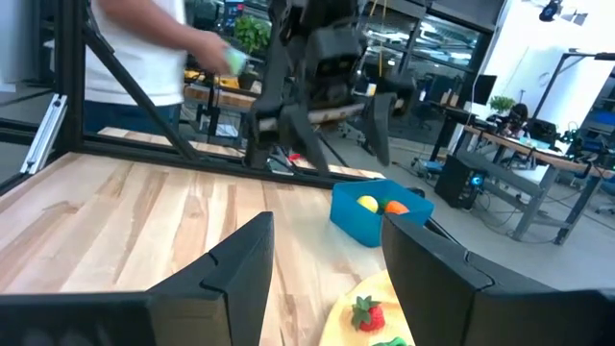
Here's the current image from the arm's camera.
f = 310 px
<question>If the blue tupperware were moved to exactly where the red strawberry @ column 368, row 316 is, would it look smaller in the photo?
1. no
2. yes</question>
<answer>1. no</answer>
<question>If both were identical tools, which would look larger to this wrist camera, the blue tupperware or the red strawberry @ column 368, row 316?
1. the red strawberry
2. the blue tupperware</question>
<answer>1. the red strawberry</answer>
